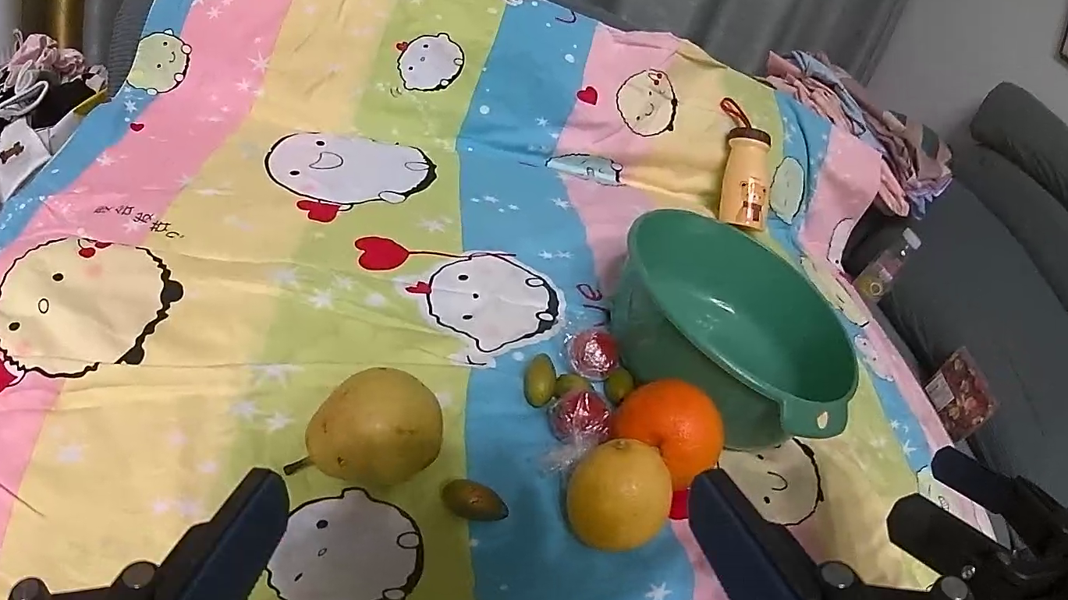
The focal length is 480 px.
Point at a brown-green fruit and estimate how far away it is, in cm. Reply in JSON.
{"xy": [473, 500], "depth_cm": 22.1}
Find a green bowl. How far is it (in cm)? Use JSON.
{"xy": [711, 310], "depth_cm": 40.6}
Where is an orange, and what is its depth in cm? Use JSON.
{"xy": [668, 416], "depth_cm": 23.9}
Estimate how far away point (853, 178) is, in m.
0.610
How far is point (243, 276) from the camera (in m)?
0.291
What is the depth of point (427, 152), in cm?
48.8
